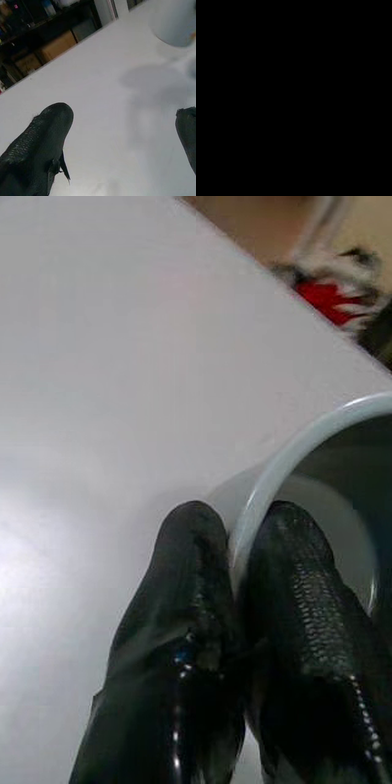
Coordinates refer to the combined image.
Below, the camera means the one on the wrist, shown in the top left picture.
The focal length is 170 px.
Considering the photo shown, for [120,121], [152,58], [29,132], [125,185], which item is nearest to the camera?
[29,132]

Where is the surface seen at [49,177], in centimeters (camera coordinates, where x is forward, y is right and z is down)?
(7.2, -2.0, 3.4)

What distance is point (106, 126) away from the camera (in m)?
0.27

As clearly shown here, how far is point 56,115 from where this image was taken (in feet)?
0.27

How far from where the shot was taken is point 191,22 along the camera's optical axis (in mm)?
201

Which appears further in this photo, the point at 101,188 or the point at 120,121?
the point at 120,121

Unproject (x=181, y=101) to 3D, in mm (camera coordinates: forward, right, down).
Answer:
(249, 129, 6)

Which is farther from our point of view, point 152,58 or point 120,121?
point 152,58

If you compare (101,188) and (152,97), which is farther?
(152,97)

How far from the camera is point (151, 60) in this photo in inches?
14.59

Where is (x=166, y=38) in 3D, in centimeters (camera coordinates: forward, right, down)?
(22.9, 9.8, -8.5)

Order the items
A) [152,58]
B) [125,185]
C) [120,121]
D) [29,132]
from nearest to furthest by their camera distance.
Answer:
1. [29,132]
2. [125,185]
3. [120,121]
4. [152,58]

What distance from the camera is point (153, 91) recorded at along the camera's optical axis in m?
0.29

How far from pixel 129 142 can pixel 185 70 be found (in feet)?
0.59

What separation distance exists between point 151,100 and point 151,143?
84 mm

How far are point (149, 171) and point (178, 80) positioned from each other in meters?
0.17

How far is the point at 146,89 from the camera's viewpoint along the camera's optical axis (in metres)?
0.30

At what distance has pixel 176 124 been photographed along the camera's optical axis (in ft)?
0.32

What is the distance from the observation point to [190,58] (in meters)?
0.32

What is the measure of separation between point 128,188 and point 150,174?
30mm

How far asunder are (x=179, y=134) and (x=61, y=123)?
6.5cm

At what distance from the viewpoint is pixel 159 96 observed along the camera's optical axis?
274mm
